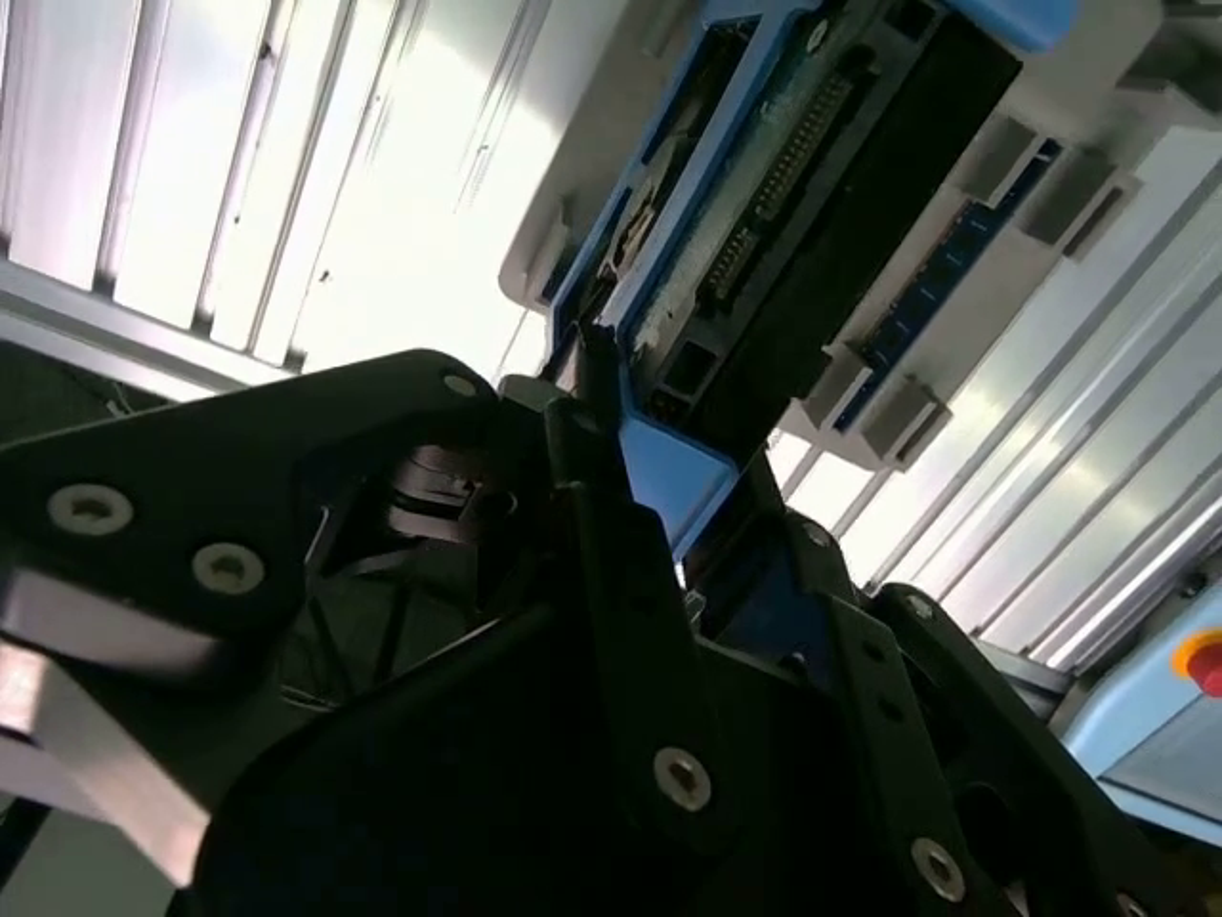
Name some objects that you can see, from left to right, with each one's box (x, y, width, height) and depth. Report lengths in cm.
1. blue electronic device: [1064, 586, 158, 260], 44.0 cm
2. red emergency stop button: [1186, 642, 36, 55], 39.7 cm

